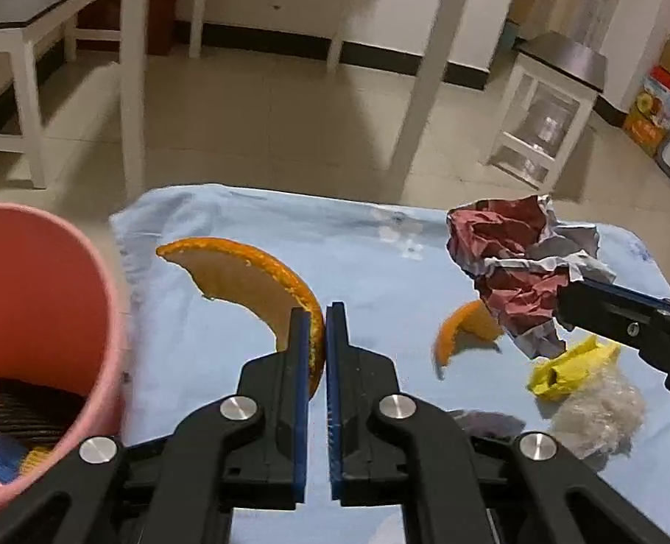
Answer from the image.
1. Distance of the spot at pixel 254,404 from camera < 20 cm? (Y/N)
Y.
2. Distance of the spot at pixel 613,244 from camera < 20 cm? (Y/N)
N.
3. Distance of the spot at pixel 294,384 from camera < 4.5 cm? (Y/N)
N.
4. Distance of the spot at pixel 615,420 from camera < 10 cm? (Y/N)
N.
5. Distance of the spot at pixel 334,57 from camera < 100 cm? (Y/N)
N.
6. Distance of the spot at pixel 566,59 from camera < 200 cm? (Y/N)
Y.
